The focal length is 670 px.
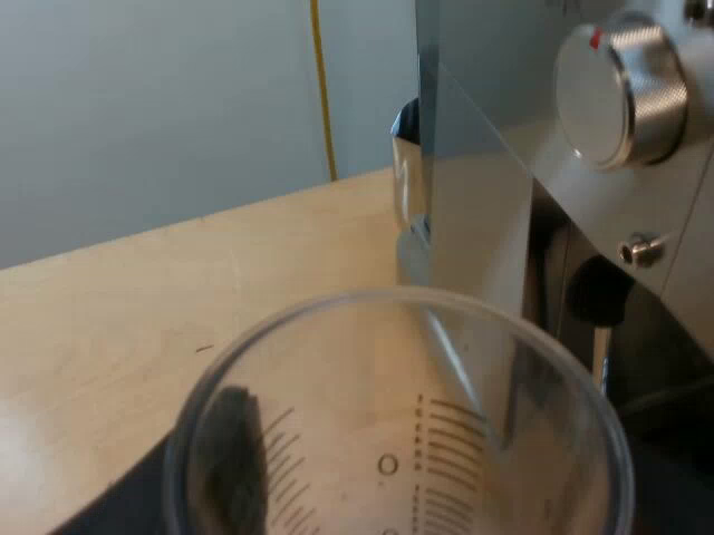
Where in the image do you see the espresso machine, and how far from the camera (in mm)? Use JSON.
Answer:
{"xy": [480, 212], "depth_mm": 307}

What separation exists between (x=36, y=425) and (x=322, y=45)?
72.7cm

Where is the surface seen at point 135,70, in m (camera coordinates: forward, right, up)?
(0.941, -0.318, 0.295)

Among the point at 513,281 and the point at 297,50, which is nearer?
the point at 513,281

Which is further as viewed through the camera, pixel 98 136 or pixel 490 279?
pixel 98 136

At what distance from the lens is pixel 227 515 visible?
0.10 m

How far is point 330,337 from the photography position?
3.98 inches

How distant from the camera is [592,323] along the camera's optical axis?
259mm

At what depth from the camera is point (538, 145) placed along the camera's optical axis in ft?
0.77

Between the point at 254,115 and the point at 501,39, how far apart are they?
0.85 m

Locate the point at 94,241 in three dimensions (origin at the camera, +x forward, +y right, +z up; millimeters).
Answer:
(1103, -440, 70)

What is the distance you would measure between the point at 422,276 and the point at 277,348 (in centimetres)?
34.7

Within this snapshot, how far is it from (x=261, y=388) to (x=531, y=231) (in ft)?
0.60

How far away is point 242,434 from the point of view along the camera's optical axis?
10.3 centimetres

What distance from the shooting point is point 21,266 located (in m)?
0.56

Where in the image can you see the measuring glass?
(391, 298)

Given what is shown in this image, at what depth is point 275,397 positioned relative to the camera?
0.333ft

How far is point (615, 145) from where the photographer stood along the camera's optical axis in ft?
0.55

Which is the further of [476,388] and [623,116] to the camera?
[623,116]
